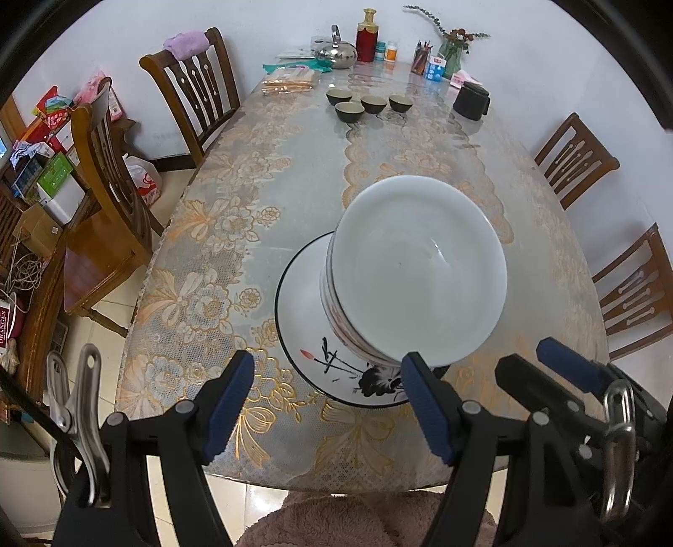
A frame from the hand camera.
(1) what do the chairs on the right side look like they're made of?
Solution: dark brown wood
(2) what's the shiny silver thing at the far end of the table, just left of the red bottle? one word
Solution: kettle
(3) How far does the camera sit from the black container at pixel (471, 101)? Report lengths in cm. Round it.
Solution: 50 centimetres.
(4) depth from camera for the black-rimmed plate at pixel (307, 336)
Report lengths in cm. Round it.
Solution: 24 centimetres.
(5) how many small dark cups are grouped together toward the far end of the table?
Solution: four cups
